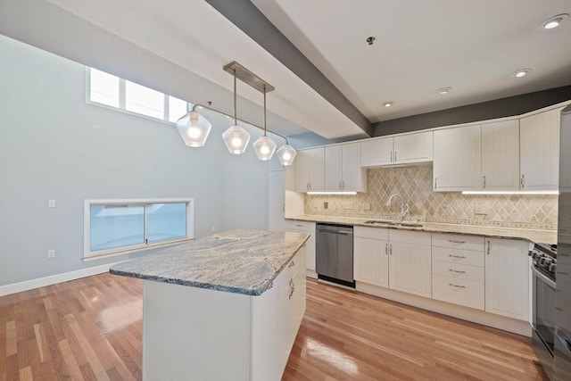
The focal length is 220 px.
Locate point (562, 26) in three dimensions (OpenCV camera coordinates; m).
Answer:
(1.97, -1.17, 1.59)

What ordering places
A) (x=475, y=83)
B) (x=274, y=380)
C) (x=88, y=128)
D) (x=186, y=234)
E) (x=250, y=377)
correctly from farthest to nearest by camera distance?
(x=186, y=234) → (x=88, y=128) → (x=475, y=83) → (x=274, y=380) → (x=250, y=377)

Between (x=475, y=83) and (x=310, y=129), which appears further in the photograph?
(x=310, y=129)

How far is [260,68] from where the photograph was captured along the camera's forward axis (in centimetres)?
180

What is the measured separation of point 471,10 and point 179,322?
2678 mm

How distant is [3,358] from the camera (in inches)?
73.6

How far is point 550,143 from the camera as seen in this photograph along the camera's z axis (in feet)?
7.22

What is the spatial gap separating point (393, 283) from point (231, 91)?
3.07 meters

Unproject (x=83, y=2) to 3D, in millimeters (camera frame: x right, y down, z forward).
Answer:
(-1048, -977, 1158)

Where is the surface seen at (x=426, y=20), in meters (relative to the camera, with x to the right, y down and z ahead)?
(0.98, -1.18, 1.55)

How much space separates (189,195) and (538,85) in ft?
19.6

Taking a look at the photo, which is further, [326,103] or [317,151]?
[317,151]

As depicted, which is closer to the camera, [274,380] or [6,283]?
[274,380]

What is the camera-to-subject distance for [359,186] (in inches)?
142

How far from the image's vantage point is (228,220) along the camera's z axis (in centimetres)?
605

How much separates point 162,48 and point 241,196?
440 cm

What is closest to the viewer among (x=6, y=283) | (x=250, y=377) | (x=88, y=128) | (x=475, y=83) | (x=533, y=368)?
(x=250, y=377)

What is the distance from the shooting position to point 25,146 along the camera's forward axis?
3.23 m

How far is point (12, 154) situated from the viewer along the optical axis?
3133 millimetres

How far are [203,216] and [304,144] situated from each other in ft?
10.3

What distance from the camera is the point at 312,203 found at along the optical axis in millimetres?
4410

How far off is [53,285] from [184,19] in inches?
171

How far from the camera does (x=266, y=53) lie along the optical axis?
5.29ft
